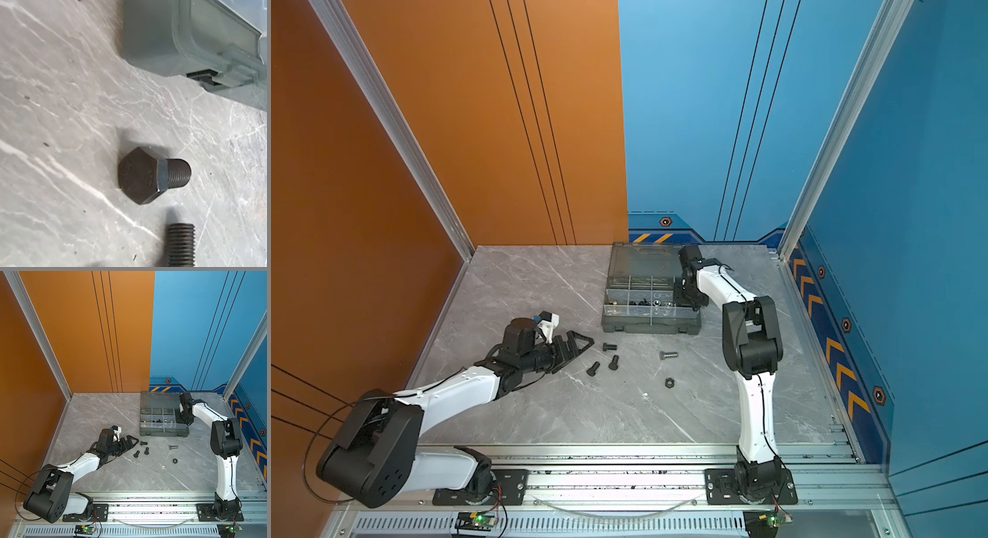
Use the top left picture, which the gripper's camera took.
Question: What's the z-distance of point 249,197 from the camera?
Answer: Approx. 0.269 m.

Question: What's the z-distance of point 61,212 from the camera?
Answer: Approx. 0.164 m.

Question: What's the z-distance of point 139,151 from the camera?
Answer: Approx. 0.178 m.

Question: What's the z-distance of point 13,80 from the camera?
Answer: Approx. 0.156 m.

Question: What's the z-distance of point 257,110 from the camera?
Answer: Approx. 0.285 m.

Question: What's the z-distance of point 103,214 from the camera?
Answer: Approx. 0.179 m.

